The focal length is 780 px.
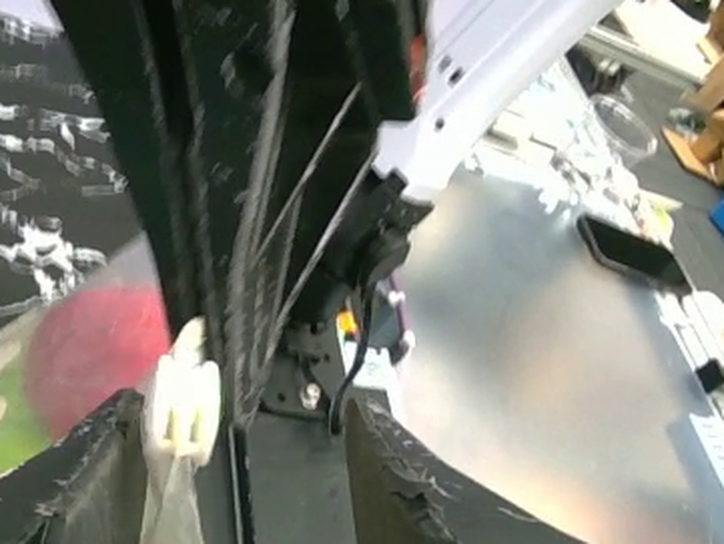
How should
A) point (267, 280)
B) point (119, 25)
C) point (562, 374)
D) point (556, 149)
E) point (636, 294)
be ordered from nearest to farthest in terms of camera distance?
point (119, 25) → point (267, 280) → point (562, 374) → point (636, 294) → point (556, 149)

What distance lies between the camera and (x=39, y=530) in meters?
0.08

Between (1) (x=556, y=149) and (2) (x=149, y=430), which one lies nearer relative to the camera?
(2) (x=149, y=430)

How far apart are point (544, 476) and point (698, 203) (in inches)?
123.55

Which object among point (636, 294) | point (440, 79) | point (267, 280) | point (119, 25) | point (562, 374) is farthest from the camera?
point (636, 294)

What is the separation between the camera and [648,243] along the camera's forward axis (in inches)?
36.25

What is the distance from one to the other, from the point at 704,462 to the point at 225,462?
0.47 m

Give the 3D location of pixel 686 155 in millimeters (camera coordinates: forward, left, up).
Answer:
(3744, -1447, 517)

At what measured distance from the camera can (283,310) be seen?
0.19 m

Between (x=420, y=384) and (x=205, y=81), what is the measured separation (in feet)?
1.58

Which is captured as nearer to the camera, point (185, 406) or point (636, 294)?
point (185, 406)

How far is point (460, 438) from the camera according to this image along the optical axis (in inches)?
22.88

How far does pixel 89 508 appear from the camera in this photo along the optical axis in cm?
10.1

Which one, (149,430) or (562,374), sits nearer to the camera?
(149,430)

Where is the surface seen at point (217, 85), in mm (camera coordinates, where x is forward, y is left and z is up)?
(137, 25, 33)

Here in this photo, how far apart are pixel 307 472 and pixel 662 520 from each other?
1.049ft

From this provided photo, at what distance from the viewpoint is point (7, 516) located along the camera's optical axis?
0.08m

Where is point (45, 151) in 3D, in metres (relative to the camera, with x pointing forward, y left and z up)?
(0.551, 0.231, 0.088)

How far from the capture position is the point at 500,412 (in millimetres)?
623

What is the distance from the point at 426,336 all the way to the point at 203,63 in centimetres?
51.6

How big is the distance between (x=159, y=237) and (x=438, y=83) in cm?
32.6

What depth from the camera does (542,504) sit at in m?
0.58

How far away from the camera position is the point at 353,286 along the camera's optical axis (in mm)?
515
